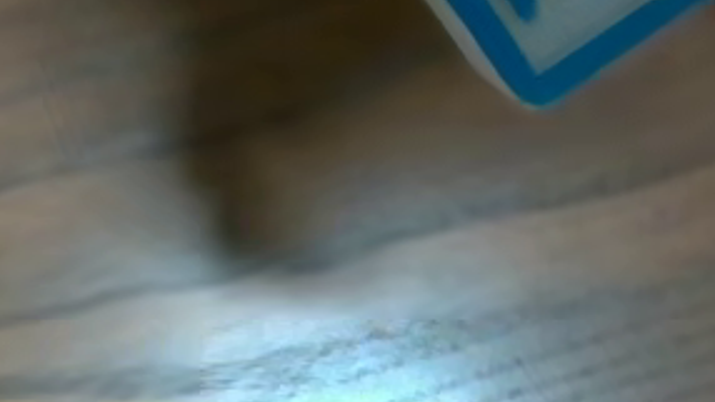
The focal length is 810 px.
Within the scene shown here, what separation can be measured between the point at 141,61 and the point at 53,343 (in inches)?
2.18

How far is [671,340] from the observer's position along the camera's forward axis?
147 mm

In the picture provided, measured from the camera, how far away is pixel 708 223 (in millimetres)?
141

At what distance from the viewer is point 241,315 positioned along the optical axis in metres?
0.14

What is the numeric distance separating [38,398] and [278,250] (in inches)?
2.22

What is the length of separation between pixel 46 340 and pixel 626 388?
0.10 meters

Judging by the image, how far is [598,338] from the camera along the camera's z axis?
14.6 cm

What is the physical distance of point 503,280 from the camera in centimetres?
14.3

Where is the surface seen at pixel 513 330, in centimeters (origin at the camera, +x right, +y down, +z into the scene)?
(2.6, 2.3, 14.6)

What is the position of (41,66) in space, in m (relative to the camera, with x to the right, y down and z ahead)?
(-0.052, -0.023, 0.131)

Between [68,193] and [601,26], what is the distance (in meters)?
0.09

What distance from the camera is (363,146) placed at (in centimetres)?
13.6

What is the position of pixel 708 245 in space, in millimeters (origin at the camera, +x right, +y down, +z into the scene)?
(55, 8, 142)

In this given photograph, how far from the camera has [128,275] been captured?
14.1 cm

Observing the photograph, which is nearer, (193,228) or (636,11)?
(636,11)

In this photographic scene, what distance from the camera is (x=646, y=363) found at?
0.485 ft

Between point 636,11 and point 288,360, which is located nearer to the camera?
point 636,11

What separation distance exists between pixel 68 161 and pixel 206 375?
47 mm

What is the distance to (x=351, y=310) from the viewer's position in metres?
0.14
